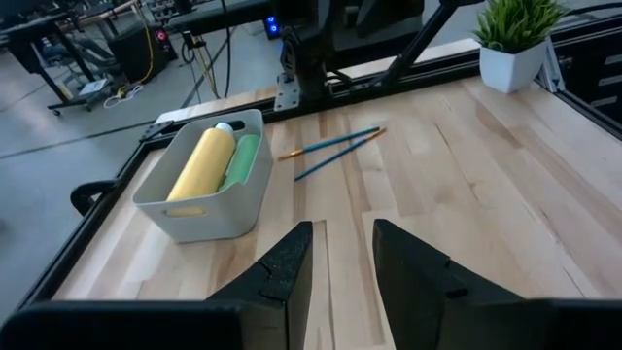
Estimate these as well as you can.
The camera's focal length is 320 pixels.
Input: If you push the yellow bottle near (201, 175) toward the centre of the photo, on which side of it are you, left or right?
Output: left
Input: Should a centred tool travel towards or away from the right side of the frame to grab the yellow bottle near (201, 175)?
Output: away from
